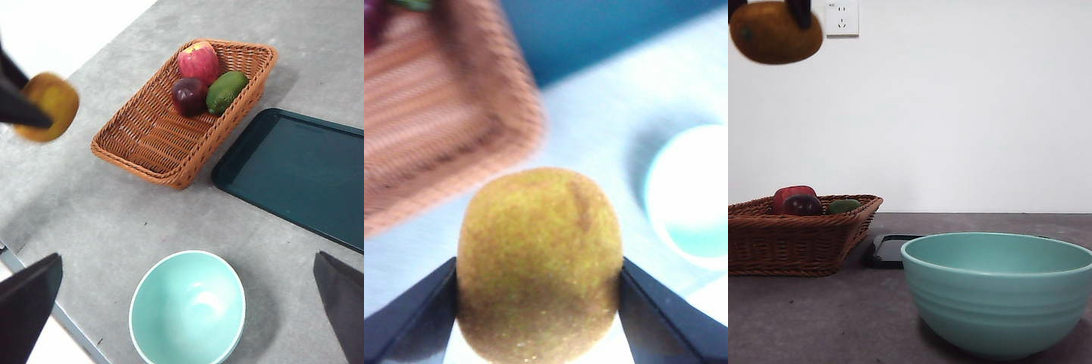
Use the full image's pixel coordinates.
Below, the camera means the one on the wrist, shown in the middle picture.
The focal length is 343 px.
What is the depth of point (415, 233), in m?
0.33
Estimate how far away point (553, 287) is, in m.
0.10
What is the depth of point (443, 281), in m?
0.10
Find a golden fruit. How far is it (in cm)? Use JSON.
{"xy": [540, 262], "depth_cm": 9.5}
